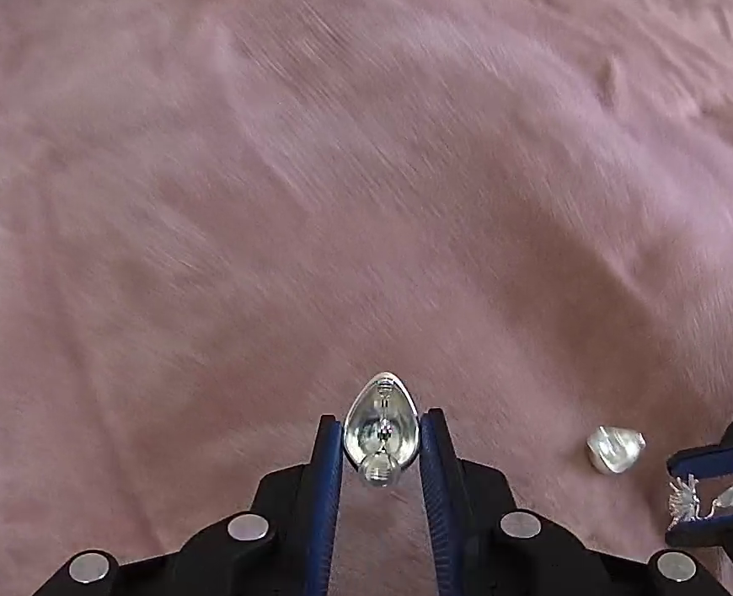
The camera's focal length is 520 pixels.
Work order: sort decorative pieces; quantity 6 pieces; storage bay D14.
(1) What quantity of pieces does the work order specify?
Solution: The work order specifies 6 pieces.
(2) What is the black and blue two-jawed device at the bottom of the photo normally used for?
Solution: Grasping and holding objects
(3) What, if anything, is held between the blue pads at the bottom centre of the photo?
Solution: A shiny, silver, teardrop-shaped object is held between the pads.
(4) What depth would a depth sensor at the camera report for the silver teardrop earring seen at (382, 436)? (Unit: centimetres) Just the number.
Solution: 12.3
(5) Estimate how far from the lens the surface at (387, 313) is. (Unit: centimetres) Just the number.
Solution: 22.1
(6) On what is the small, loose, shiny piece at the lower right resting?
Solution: On the pink fabric
